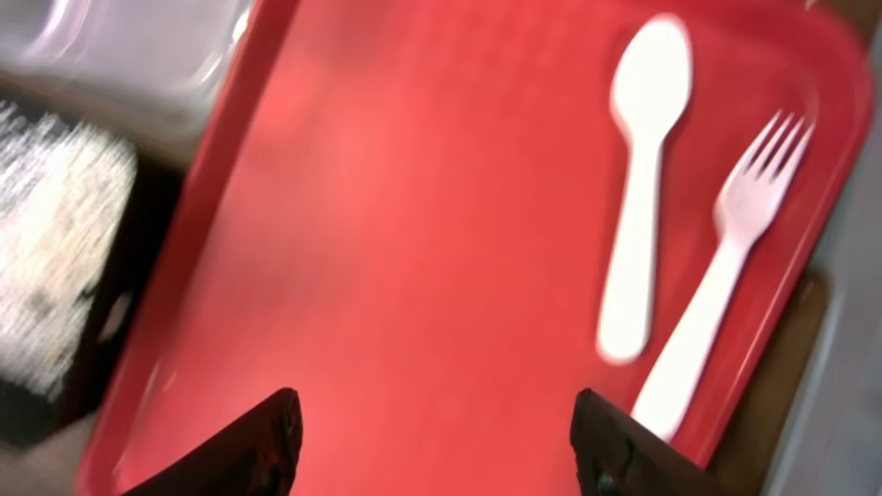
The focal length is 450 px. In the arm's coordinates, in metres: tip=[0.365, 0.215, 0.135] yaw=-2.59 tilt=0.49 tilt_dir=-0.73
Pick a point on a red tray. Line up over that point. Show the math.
Red tray: pixel (378, 280)
Spot straight below the gripper: (477, 323)
Offset right in the picture ≈ -0.055 m
Offset up in the picture ≈ 0.022 m
Picture right, in the arm's axes = (cos(yaw), sin(yaw)) = (cos(-2.59), sin(-2.59)) = (-0.852, -0.524)
Picture up, in the arm's axes = (-sin(yaw), cos(yaw)) = (0.524, -0.852)
Move = offset right * picture right + offset up * picture up = -0.055 * (-0.852, -0.524) + 0.022 * (0.524, -0.852) = (0.058, 0.010) m
Target = tip + move = (0.365, 0.215) + (0.058, 0.010) = (0.423, 0.225) m
Length of the move = sqrt(0.058^2 + 0.010^2) = 0.059 m
Lined up before the move (within 0.02 m)? 0.059 >= 0.02, so no
